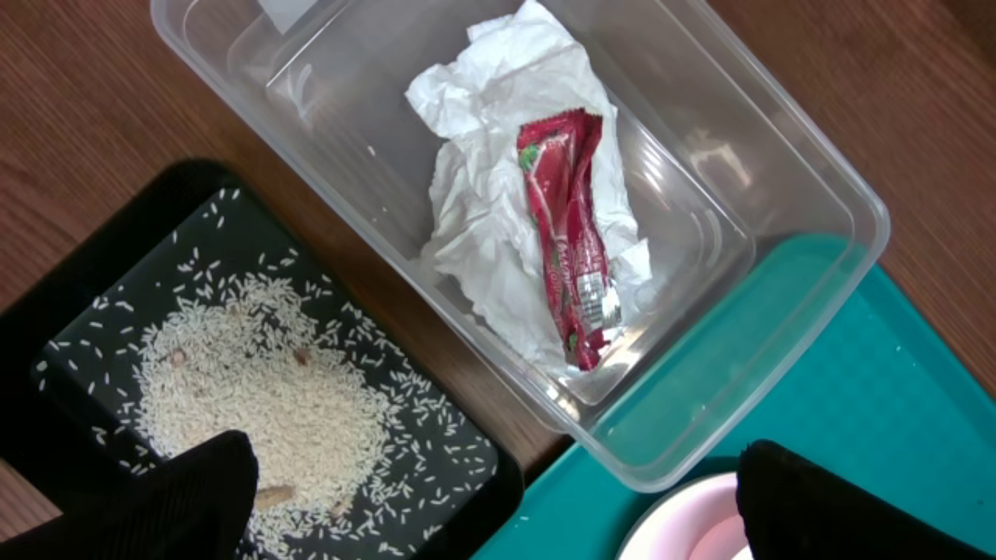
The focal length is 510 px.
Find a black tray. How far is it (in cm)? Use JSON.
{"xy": [91, 388], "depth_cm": 29.7}
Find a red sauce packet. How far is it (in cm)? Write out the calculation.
Location: (557, 140)
Opposite edges: (557, 115), (578, 368)
Span in the image = sqrt((578 - 557)**2 + (368 - 115)**2) = 254 px
Actual span ~ 13.6 cm
Distance from the camera = focal length * actual span / span in the image = 510 * 13.6 / 254 = 27.3 cm
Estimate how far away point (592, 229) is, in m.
0.28
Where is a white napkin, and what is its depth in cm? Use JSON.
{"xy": [520, 78], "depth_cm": 28.9}
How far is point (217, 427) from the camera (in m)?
0.30
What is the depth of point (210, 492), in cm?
8.1
